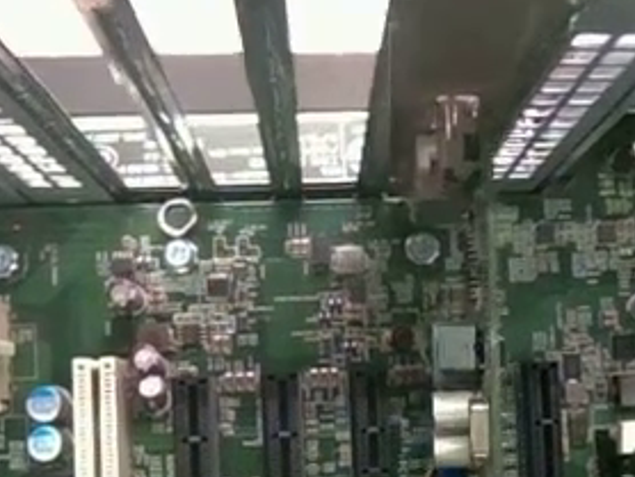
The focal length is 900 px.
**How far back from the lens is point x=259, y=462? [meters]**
0.211 m

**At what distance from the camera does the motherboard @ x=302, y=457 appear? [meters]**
0.211 m

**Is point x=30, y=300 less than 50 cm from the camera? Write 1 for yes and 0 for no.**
1

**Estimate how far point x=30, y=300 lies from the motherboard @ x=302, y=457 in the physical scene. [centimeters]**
7.4 cm

